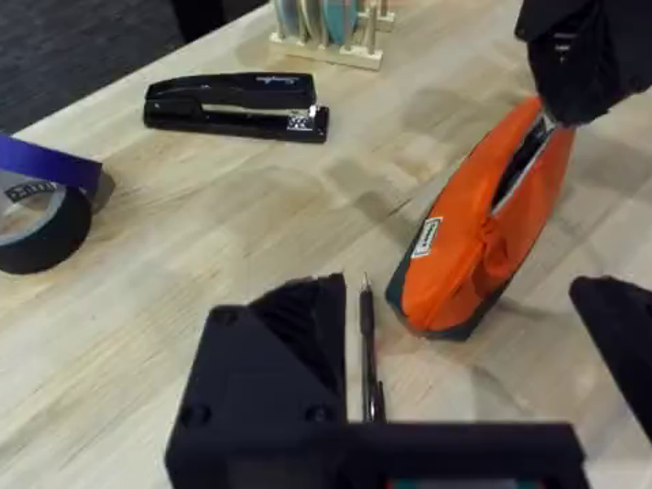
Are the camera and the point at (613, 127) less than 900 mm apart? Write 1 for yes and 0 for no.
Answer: 1
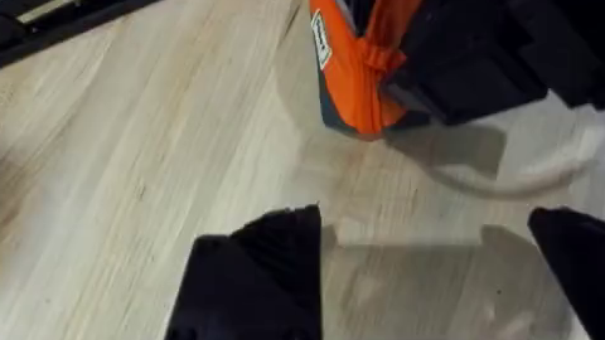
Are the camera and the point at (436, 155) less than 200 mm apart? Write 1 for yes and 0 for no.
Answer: 0
